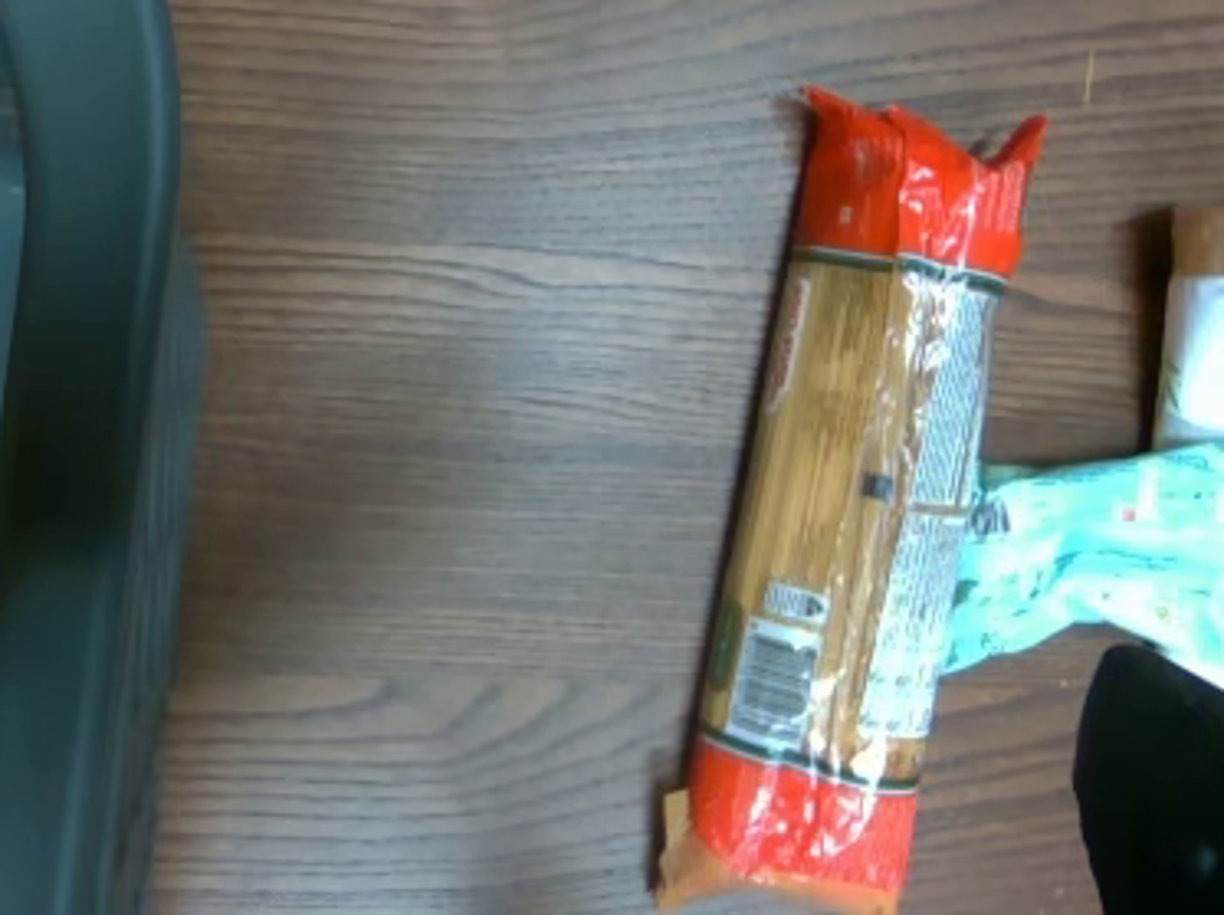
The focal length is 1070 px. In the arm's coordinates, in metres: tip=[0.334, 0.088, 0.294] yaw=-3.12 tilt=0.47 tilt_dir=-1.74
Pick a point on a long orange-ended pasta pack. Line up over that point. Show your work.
Long orange-ended pasta pack: pixel (792, 814)
Going straight down, the gripper lands at: (420, 421)
Gap right in the image ≈ 0.132 m
Gap up in the image ≈ -0.137 m
Image right, in the arm's axes = (cos(yaw), sin(yaw)) = (cos(-3.12), sin(-3.12)) = (-1.000, -0.022)
Image up, in the arm's axes = (-sin(yaw), cos(yaw)) = (0.022, -1.000)
Move = gap right · image right + gap up · image up = 0.132 · (-1.000, -0.022) + (-0.137) · (0.022, -1.000) = (-0.135, 0.134) m
Target = tip + move = (0.334, 0.088) + (-0.135, 0.134) = (0.199, 0.222) m
Distance to move = √((-0.135)² + 0.134²) = 0.190 m
Lined up before moving (within 0.02 m)? 0.190 ≥ 0.02, so no
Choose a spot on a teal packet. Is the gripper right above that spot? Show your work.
Teal packet: pixel (1120, 539)
Going straight down, the gripper lands at: (420, 421)
Gap right in the image ≈ 0.254 m
Gap up in the image ≈ -0.040 m
Image right, in the arm's axes = (cos(yaw), sin(yaw)) = (cos(-3.12), sin(-3.12)) = (-1.000, -0.022)
Image up, in the arm's axes = (-sin(yaw), cos(yaw)) = (0.022, -1.000)
Move = gap right · image right + gap up · image up = 0.254 · (-1.000, -0.022) + (-0.040) · (0.022, -1.000) = (-0.255, 0.034) m
Target = tip + move = (0.334, 0.088) + (-0.255, 0.034) = (0.079, 0.122) m
Distance to move = √((-0.255)² + 0.034²) = 0.257 m
Lined up (within 0.02 m)? 0.257 ≥ 0.02, so no
